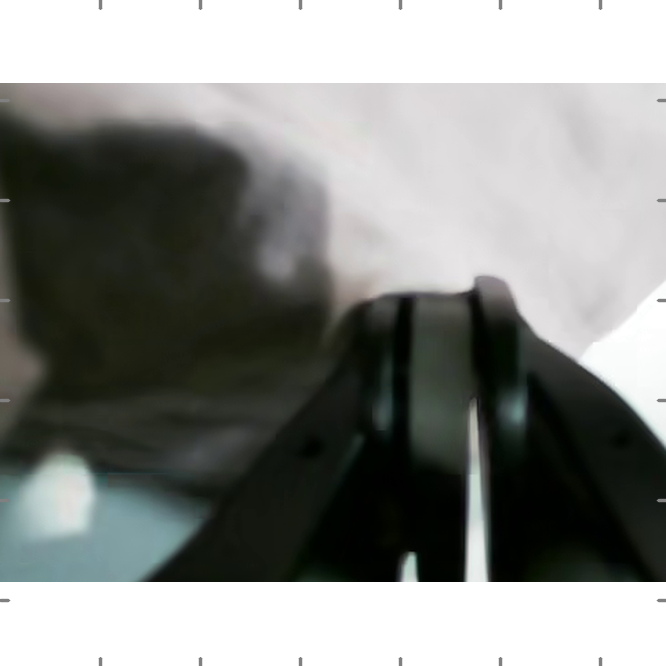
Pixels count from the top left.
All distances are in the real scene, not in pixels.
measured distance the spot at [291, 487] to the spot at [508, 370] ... 0.031 metres
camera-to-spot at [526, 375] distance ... 0.092 metres
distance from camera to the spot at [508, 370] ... 0.091 metres
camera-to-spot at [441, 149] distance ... 0.199 metres
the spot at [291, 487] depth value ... 0.078 metres
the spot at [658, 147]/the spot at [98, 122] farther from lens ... the spot at [658, 147]
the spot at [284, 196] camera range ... 0.185 metres
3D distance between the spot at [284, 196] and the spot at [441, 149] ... 0.045 metres
